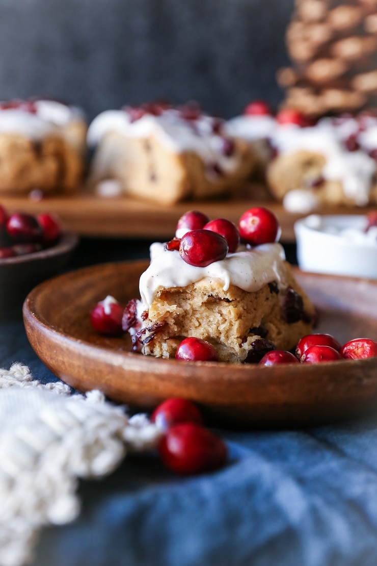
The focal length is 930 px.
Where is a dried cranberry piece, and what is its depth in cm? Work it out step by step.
Location: (292, 306)
Edges: (291, 287), (293, 323)
Size in the image = √((293 - 291)² + (323 - 287)²) = 36 px
True size ≈ 1.4 cm
Distance = focal length · true size / size in the image = 930 · 1.4 / 36 = 36.2 cm
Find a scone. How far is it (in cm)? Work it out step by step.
Location: (218, 303)
Edges: (127, 307), (310, 302)
Size in the image = √((310 - 127)² + (307 - 302)²) = 183 px
True size ≈ 6.9 cm
Distance = focal length · true size / size in the image = 930 · 6.9 / 183 = 35.1 cm
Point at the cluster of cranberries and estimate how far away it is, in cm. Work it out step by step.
Location: (221, 235)
Edges: (165, 247), (277, 224)
Size in the image = √((277 - 165)² + (247 - 224)²) = 114 px
True size ≈ 4.3 cm
Distance = focal length · true size / size in the image = 930 · 4.3 / 114 = 35.1 cm
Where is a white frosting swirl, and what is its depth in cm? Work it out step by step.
Location: (221, 271)
Edges: (140, 277), (283, 263)
Size in the image = √((283 - 140)² + (277 - 263)²) = 144 px
True size ≈ 5.3 cm
Distance = focal length · true size / size in the image = 930 · 5.3 / 144 = 34.2 cm
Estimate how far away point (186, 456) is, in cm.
28.1
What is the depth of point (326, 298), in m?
0.419
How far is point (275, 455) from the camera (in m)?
0.298
